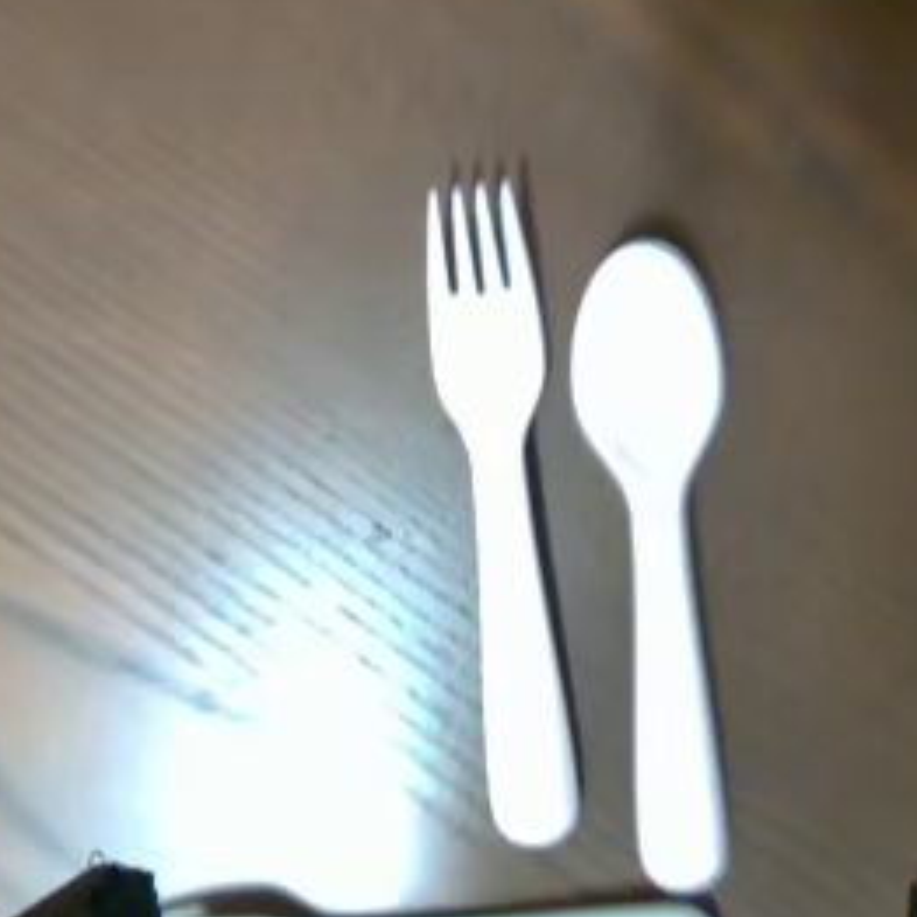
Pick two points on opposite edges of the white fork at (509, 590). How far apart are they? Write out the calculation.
True span ≈ 16.2 cm
Edges: (473, 187), (533, 846)
Span in the image = √((533 − 473)² + (846 − 187)²) = 662 px
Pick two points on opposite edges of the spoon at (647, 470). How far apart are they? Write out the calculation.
True span ≈ 16.0 cm
Edges: (646, 239), (651, 880)
Span in the image = √((651 − 646)² + (880 − 239)²) = 641 px
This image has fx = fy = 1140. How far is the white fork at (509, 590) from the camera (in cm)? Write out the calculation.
Depth = focal length × true span / span in the image = 1140 × 16.2 / 662 = 27.9 cm
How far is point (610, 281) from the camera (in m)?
0.26
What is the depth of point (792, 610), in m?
0.28
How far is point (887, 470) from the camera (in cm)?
26.9
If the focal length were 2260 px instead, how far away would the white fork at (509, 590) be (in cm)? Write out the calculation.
Depth = focal length × true span / span in the image = 2260 × 16.2 / 662 = 55.3 cm
